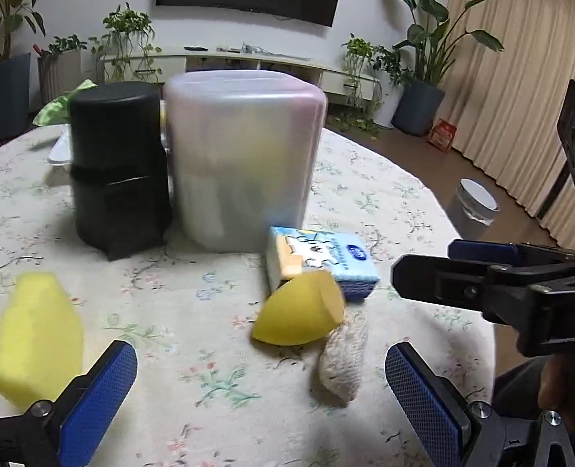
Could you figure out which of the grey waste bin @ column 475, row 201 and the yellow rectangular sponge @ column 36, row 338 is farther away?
Looks like the grey waste bin.
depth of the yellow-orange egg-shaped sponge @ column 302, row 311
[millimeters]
Approximately 160 millimeters.
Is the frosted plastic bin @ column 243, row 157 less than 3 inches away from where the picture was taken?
no
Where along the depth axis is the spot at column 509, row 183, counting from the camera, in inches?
Around 87 inches.
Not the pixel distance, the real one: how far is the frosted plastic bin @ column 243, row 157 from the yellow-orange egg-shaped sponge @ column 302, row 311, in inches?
Around 4 inches.
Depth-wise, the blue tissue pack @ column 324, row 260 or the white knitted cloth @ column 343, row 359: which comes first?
That's the white knitted cloth.
